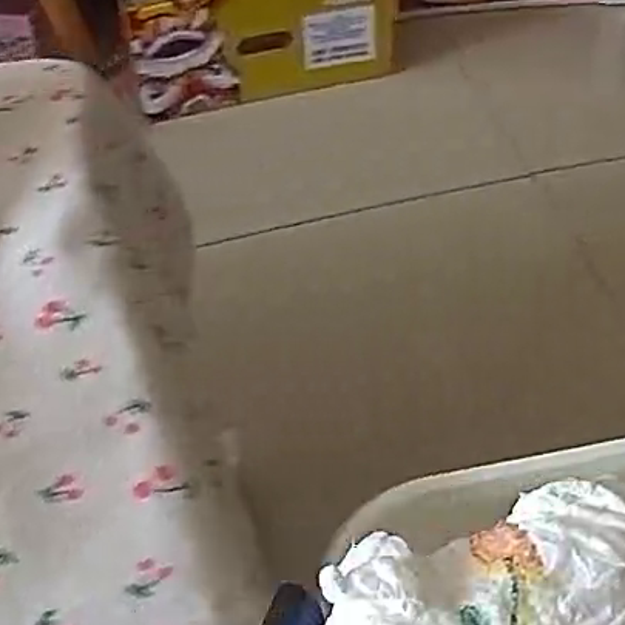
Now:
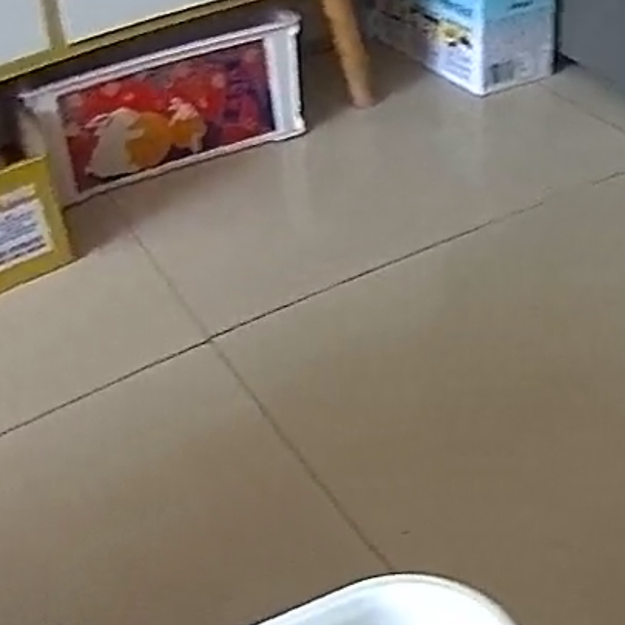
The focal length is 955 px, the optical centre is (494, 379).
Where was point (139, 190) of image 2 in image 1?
[461, 22]
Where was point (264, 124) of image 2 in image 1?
out of view
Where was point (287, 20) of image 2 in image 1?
out of view
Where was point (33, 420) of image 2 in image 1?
[338, 215]
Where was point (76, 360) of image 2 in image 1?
[388, 167]
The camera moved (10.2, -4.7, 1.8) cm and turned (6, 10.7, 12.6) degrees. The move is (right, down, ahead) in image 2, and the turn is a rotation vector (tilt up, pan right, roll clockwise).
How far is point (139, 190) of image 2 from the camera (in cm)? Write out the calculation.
Same point in image 1: (461, 22)
Lens distortion: too large to triangulate
Depth ≈ 106.6 cm
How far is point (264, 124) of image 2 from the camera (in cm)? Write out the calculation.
Same point in image 1: out of view, so can't triangulate
Depth ≈ 113.8 cm
